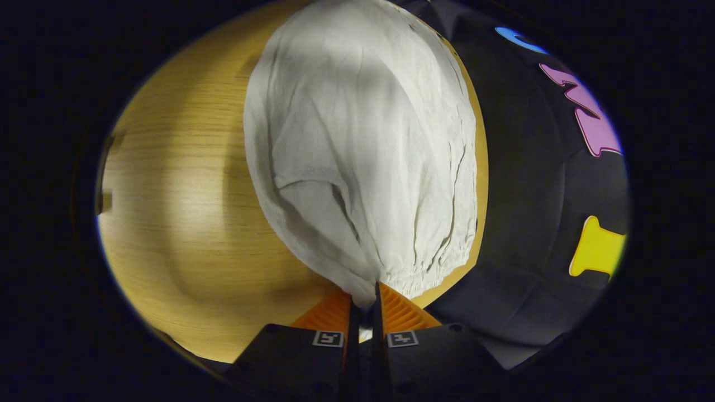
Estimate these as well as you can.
Question: Which is the more distant of pixel (434,233) and pixel (449,317)?
Answer: Pixel (449,317)

Question: Going by depth from the camera, is pixel (343,198) the nearer one relative to pixel (494,159)?
Answer: Yes

Question: nearer the camera? pixel (487,296) or pixel (317,144)
Answer: Pixel (317,144)

Question: Could you estimate how far pixel (294,254) is from the camera?
Answer: 0.103 m

